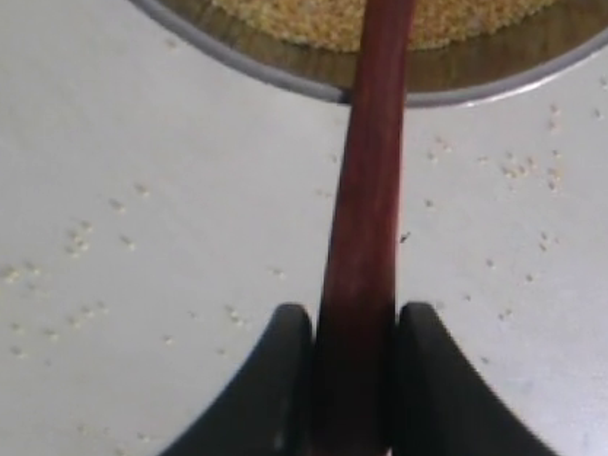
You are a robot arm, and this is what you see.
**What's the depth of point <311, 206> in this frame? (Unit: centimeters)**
19.7 centimetres

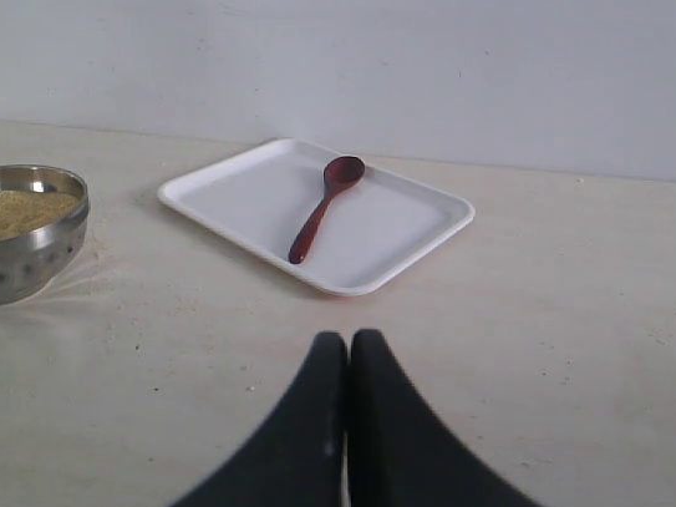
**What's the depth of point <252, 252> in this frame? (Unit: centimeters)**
50.9 centimetres

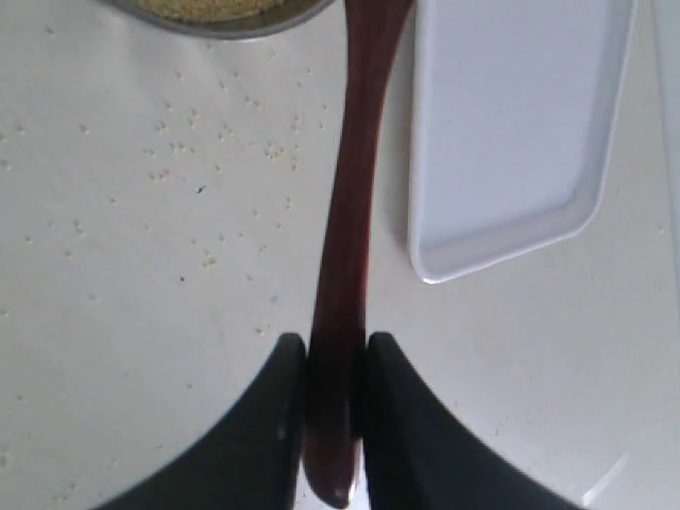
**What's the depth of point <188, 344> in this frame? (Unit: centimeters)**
26.6 centimetres

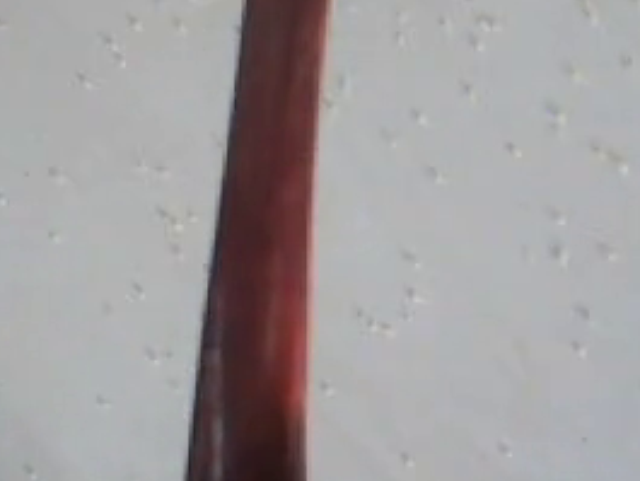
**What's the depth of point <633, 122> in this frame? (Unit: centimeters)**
24.8 centimetres

